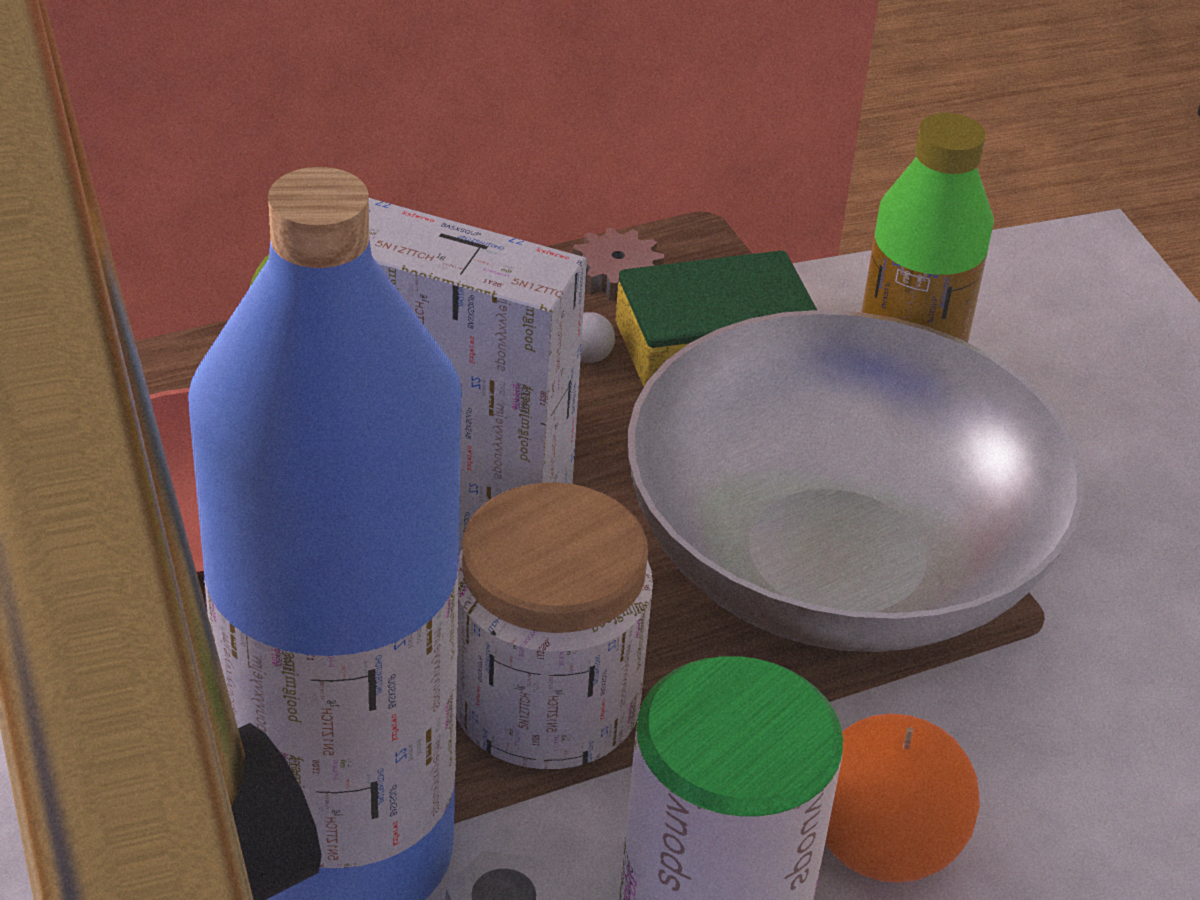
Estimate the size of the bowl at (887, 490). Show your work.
Actual span ≈ 19.6 cm
Endpoints: (630, 422), (1068, 539)
Span in the image = sqrt((1068 - 630)^2 + (539 - 422)^2) = 453 px
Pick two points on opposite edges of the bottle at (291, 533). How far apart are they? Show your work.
Actual span ≈ 8.5 cm
Endpoints: (201, 533), (458, 533)
Span in the image = 458 - 201 = 257 px
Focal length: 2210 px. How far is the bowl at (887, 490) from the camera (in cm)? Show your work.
Distance from the camera = focal length * actual span / span in the image = 2210 * 19.6 / 453 = 95.6 cm
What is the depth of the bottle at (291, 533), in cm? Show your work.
Distance from the camera = focal length * actual span / span in the image = 2210 * 8.5 / 257 = 73.1 cm
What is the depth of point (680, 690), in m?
0.795
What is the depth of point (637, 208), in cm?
155.2
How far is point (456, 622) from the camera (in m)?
0.781
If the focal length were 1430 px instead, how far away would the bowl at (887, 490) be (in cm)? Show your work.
Distance from the camera = focal length * actual span / span in the image = 1430 * 19.6 / 453 = 61.9 cm
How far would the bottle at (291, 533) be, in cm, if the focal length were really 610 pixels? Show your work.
Distance from the camera = focal length * actual span / span in the image = 610 * 8.5 / 257 = 20.2 cm
